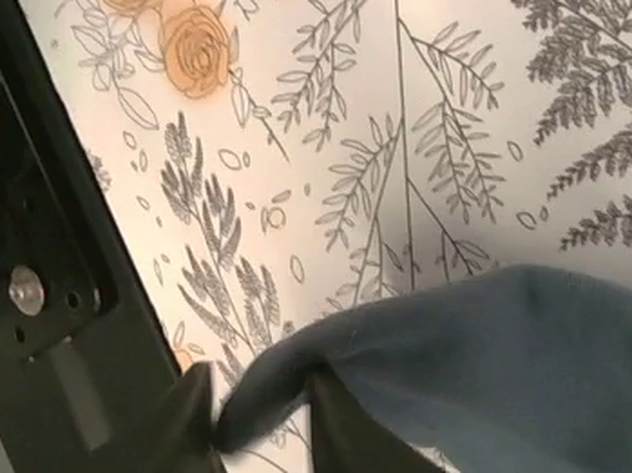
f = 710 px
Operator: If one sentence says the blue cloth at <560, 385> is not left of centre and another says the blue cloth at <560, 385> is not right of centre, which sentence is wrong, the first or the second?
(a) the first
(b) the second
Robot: (b) the second
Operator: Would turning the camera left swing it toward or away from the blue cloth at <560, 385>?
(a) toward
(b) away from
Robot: (b) away from
